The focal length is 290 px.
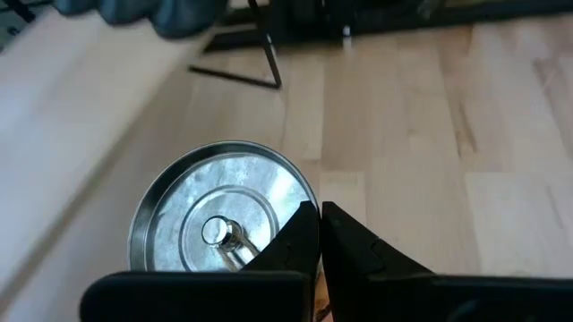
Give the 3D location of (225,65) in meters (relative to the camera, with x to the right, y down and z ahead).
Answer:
(-0.094, -0.144, 0.423)

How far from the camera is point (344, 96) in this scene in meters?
0.355

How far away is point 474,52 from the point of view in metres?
0.343

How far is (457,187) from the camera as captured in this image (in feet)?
0.909

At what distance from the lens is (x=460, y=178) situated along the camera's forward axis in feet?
0.920

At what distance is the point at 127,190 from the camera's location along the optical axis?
35.7 cm

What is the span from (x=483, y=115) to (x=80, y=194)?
368mm

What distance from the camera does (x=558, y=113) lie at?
290mm

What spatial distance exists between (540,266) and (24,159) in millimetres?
404

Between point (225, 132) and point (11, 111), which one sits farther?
point (225, 132)

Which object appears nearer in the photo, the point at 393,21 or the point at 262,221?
the point at 262,221

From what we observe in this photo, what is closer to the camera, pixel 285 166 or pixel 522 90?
pixel 285 166

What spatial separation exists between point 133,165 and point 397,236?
32.7 cm

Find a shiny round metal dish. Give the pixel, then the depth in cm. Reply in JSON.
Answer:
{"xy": [215, 210], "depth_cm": 12.9}

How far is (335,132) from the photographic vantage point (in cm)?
33.3

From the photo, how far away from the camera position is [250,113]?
37.3 cm

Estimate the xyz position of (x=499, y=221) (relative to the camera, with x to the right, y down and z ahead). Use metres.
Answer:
(0.187, 0.051, 0.256)

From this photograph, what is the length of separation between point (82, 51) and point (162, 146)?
0.489 ft
